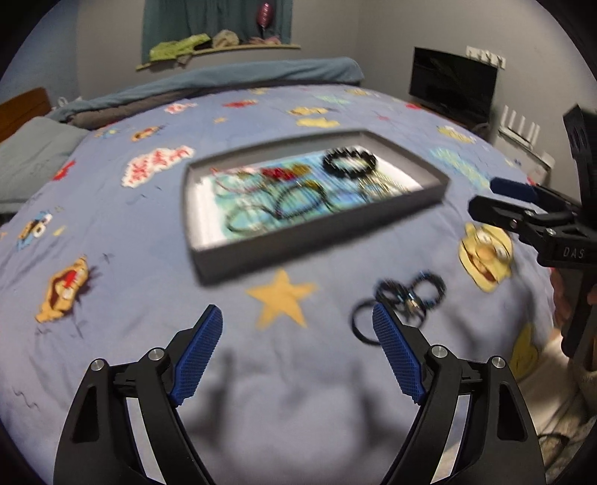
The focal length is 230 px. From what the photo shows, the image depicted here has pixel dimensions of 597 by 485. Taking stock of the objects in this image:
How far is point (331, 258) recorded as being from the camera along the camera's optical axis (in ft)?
0.633

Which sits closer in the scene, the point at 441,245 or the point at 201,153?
the point at 441,245

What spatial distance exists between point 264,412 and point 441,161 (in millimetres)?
462

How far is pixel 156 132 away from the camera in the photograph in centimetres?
50.6

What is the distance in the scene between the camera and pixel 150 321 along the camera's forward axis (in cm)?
14.5

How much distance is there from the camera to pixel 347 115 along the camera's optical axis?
552mm

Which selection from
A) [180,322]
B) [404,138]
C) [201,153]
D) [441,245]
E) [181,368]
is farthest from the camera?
[404,138]

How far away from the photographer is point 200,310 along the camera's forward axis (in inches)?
6.19

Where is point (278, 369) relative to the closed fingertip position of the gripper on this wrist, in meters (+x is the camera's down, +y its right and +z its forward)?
(0.047, -0.013, 0.007)

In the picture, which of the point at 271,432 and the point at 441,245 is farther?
the point at 441,245

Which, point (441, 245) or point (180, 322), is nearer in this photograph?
point (180, 322)

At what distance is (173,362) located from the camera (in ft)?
0.218

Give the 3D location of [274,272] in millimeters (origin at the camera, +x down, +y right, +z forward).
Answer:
(21, -19, 183)

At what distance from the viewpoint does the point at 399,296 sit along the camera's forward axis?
0.172 meters

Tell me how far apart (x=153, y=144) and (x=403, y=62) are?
1.983m

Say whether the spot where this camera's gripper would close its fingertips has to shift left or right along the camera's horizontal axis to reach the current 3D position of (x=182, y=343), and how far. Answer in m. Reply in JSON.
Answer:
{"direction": "left", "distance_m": 0.046}

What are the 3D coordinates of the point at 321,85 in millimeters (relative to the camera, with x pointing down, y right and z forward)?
(-878, 128, 1025)

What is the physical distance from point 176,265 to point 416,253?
0.732 ft

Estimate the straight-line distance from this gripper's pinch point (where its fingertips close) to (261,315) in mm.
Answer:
42

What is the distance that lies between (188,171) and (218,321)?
237mm

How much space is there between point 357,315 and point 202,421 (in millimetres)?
134

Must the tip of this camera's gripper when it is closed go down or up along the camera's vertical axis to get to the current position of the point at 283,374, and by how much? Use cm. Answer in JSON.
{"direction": "down", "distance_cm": 5.1}

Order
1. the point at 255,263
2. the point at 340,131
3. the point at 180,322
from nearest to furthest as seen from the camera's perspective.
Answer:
the point at 180,322 → the point at 255,263 → the point at 340,131

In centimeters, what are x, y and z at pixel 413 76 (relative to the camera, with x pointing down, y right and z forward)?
(-131.0, 89.0, 124.4)

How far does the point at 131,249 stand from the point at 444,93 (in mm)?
1829

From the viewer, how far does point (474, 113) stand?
947 mm

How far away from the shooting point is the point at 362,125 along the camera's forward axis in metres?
0.482
